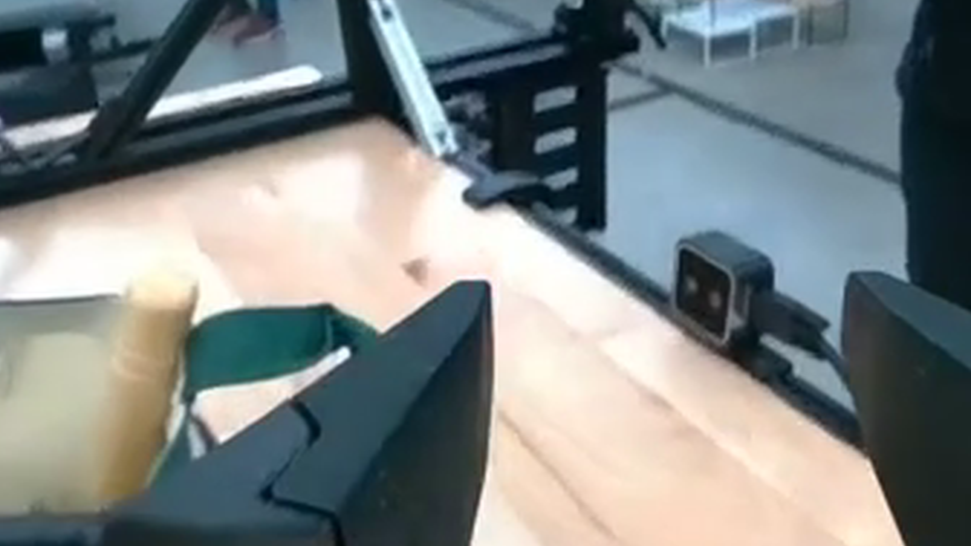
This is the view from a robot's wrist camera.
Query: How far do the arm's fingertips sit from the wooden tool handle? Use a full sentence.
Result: The Euclidean distance from the gripper fingertips to the wooden tool handle is 167 mm.
